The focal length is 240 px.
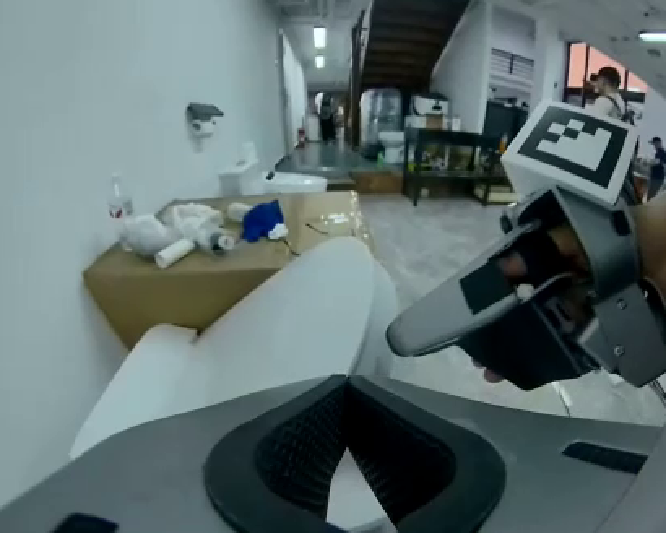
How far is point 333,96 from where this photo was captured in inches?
177.08

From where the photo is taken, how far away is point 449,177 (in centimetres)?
278.5

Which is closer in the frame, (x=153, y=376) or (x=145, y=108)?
(x=153, y=376)

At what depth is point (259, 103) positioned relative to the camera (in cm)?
215.6

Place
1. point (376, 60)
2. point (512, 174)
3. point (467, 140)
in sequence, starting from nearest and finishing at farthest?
point (512, 174) < point (467, 140) < point (376, 60)

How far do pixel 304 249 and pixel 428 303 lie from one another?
1.552 feet

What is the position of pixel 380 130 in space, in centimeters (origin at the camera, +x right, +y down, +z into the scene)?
(71.1, -203.4, 334.9)

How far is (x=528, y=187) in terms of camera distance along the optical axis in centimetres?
10.5

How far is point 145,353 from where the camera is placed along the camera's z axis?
48.6 centimetres

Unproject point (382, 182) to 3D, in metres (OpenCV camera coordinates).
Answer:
(0.622, -1.055, 2.959)

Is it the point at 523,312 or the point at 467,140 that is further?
the point at 467,140

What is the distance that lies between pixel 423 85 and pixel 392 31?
1.312 meters

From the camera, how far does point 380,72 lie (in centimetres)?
355.1

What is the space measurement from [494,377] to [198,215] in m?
0.777

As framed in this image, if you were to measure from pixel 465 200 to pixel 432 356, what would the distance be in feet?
8.237

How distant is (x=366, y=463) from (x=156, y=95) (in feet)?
4.097

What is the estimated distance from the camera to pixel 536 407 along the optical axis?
736 millimetres

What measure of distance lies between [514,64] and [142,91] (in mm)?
5389

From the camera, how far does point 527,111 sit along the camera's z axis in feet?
8.397

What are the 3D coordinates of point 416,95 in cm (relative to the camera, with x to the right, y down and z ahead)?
(126.1, -260.6, 314.9)

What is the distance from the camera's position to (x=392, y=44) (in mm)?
2926

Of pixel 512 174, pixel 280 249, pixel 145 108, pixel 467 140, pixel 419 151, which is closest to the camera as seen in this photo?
pixel 512 174

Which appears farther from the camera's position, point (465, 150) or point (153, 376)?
point (465, 150)
